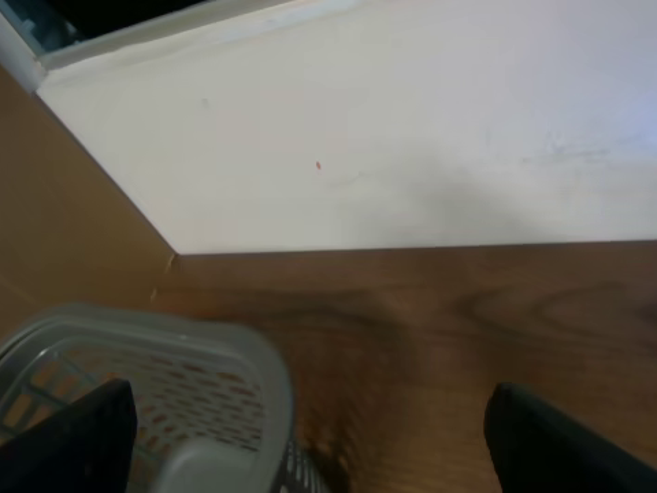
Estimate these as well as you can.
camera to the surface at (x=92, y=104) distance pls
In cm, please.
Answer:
57.6 centimetres
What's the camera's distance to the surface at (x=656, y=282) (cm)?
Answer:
52.3 centimetres
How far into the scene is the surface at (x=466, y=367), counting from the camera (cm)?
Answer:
52.5 centimetres
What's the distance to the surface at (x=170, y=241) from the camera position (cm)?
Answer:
79.6 centimetres
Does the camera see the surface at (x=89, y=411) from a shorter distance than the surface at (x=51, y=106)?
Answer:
yes
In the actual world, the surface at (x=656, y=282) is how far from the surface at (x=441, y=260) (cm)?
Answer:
24.5 centimetres
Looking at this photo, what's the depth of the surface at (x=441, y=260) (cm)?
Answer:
63.4 centimetres
